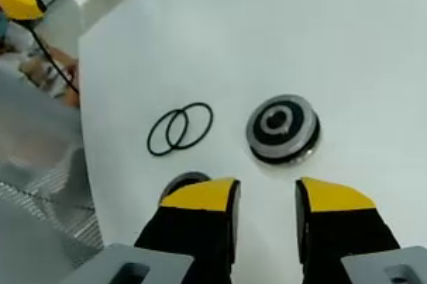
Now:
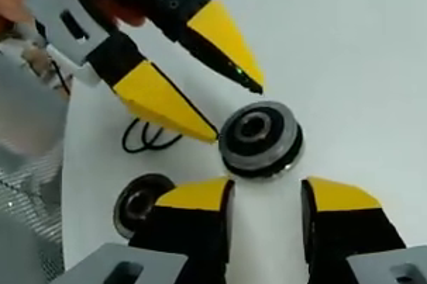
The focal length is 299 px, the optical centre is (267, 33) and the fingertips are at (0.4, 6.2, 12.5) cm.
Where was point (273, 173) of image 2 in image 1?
[298, 158]
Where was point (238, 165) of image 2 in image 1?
[266, 153]
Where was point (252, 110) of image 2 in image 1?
[275, 104]
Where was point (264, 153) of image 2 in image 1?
[288, 143]
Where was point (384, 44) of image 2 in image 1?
[381, 33]
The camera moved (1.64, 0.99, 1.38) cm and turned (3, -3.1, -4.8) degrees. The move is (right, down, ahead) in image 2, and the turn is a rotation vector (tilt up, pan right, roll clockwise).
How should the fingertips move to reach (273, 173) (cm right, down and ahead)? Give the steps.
Same point in image 1: (298, 158)
Lens distortion: large, but it mostly cancels out here
Without the rotation = (298, 158) rotated by (-3, 3.1, 4.8) degrees = (304, 181)
Parallax in x = 304 − 273 = 31 px
Pixels from centre = 304 − 267 = 37 px
Depth = (focal length × move right − pixels from centre × move ahead) / parallax = (299 × 1.64 − 37 × 1.38) / 31 = (490.36 − 51.06) / 31 = 439.3 / 31 = 14.2 cm
Right of the camera ≈ 0.3 cm
Down from the camera ≈ 7.2 cm
Offset = (right, down, depth) − fingertips = (0.3, 7.2, 14.2) − (0.4, 6.2, 12.5) = (-0.1, 1.0, 1.7) cm
If I closed now, would that point be between the fingertips? no
